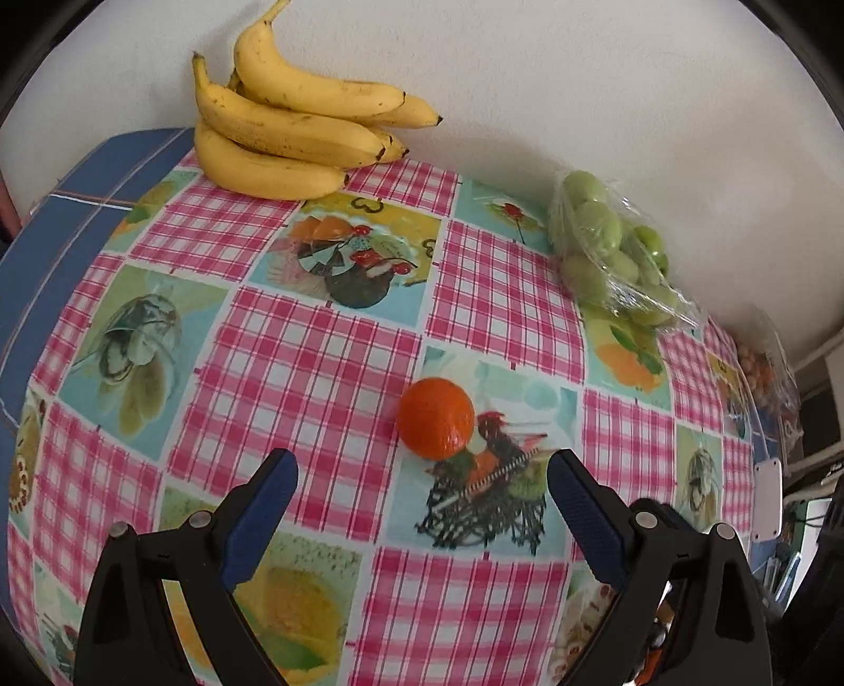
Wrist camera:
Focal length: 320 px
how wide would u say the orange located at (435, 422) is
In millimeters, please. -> Probably around 39 mm.
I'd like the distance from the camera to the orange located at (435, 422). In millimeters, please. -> The depth is 147 mm.
